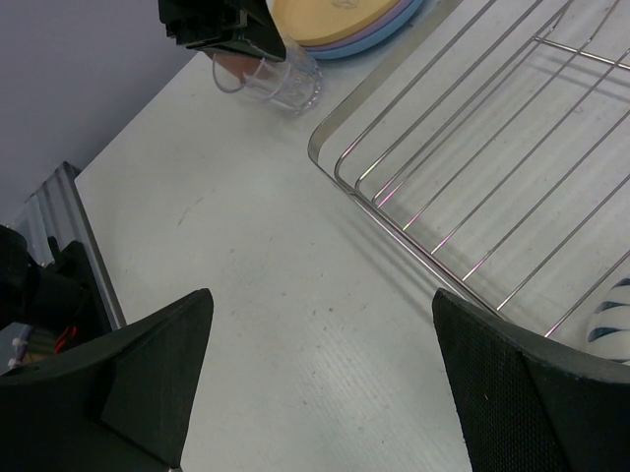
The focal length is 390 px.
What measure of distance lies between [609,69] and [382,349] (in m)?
0.286

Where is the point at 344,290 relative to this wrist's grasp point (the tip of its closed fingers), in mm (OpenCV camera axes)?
(19, 23, 180)

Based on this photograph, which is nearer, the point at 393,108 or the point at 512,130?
the point at 512,130

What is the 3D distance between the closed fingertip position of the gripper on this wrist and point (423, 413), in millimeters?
169

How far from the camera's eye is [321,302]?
1.096 ft

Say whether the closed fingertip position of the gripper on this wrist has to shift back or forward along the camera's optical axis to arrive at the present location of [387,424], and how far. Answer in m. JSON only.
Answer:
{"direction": "forward", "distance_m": 0.123}

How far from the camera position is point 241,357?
34.6 cm

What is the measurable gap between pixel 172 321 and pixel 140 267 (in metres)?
0.385

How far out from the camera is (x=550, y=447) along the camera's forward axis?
7.1 centimetres

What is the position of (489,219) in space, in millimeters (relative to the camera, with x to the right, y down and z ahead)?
(129, -17, 299)

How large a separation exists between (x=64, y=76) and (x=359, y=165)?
1.577 feet

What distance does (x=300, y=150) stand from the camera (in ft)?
1.375

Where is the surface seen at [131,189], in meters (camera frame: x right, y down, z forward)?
(-0.263, -0.072, 0.528)

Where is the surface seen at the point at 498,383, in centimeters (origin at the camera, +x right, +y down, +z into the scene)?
(4.2, 3.4, 9.2)

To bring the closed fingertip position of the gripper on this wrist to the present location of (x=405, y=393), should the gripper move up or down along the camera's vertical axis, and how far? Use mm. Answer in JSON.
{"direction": "down", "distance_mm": 91}

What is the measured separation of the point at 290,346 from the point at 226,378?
0.068 m

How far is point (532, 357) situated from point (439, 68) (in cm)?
36.8

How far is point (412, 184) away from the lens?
34.1 centimetres

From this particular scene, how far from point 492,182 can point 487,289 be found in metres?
0.090

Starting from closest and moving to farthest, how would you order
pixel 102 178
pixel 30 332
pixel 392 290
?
pixel 392 290, pixel 30 332, pixel 102 178

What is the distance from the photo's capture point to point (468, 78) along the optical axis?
1.187ft

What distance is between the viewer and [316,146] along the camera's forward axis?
0.260 meters

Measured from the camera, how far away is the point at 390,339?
29.6 centimetres

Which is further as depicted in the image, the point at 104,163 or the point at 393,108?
the point at 104,163

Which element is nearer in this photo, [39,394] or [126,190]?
[39,394]

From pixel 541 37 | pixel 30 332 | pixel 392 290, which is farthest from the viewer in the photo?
pixel 30 332

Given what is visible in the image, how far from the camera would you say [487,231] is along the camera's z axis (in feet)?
0.973
